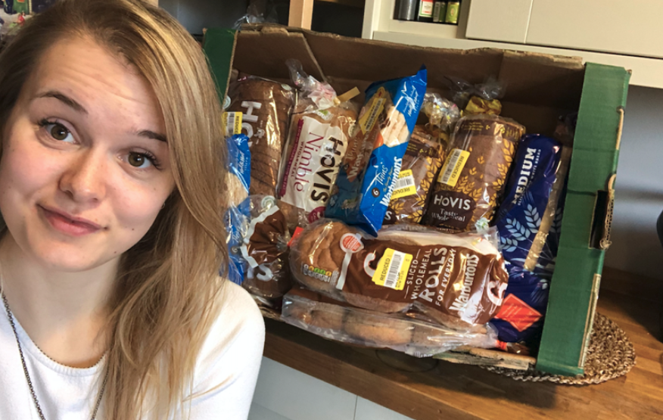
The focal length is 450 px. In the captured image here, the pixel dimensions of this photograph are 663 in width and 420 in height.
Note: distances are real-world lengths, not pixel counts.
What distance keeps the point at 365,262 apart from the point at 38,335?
50 centimetres

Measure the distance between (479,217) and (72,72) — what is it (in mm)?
649

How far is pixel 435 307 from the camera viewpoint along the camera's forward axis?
2.26 ft

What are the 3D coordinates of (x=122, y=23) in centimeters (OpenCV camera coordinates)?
(-25, -23, 55)

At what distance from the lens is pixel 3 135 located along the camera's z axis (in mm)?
586

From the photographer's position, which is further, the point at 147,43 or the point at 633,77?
the point at 633,77

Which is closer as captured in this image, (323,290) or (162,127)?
(162,127)

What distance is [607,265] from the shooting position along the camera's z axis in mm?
1243

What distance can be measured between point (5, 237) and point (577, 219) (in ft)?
2.86

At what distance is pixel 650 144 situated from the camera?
3.80 feet

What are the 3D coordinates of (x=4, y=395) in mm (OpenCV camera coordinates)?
(-477, 271, 661)

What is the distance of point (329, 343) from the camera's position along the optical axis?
842 millimetres

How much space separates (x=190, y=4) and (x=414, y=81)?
0.95 meters

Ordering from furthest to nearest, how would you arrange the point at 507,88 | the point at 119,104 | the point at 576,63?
the point at 507,88, the point at 576,63, the point at 119,104

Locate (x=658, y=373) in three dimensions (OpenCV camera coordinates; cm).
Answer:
(62, 31, 86)

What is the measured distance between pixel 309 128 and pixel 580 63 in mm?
469

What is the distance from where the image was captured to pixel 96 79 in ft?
1.73

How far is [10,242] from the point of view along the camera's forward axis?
671 mm

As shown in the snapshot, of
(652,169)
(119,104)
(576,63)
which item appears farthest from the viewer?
(652,169)

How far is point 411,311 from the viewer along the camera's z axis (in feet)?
2.36

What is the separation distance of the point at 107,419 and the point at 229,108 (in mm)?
591

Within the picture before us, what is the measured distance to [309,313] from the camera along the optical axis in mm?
769
